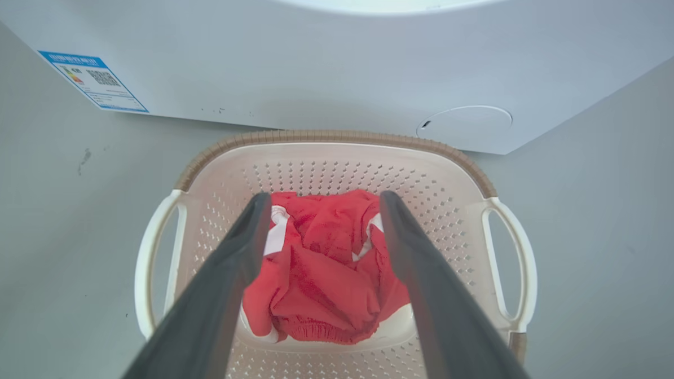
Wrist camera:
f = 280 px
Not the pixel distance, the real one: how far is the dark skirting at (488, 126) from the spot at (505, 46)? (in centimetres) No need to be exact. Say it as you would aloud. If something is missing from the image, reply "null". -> null
Estimate how far from the lens the spot at (563, 152) is. (in centimetres) No need to be exact. Say it as you would aloud. -> forty-nine centimetres
Locate the brown-rimmed basket with one point. If something is missing from the image, reply "null". -> (333, 137)
Is the camera more than 60 centimetres away from the clothes? True or false? If something is missing from the image, reply "null". -> false
Quick one: the spot at (126, 191) or the spot at (605, 107), which is farther out from the camera? -> the spot at (605, 107)
